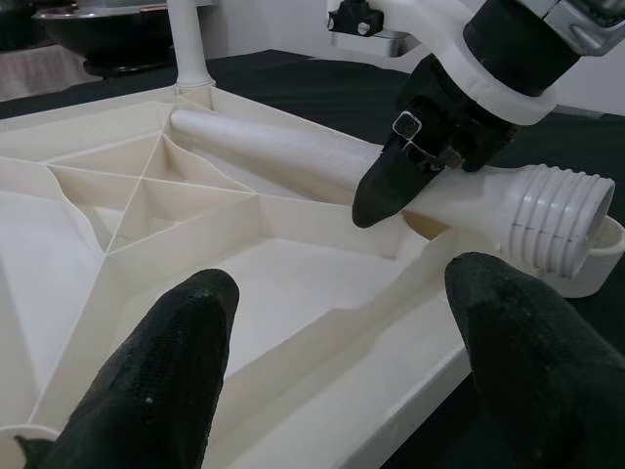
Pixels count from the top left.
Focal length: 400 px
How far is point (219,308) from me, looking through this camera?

about 8.4 cm

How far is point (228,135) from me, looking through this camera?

about 32.7 cm

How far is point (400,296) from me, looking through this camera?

about 20.9 cm

